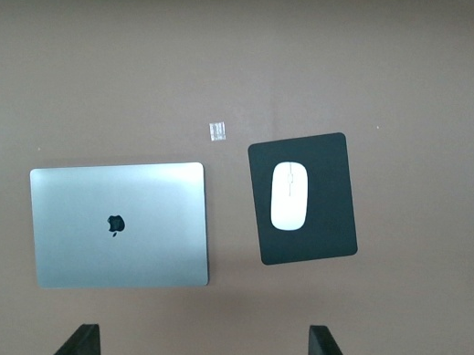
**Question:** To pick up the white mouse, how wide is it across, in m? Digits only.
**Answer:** 0.060

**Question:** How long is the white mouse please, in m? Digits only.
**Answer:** 0.115

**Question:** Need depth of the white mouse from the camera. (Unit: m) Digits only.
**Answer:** 0.594

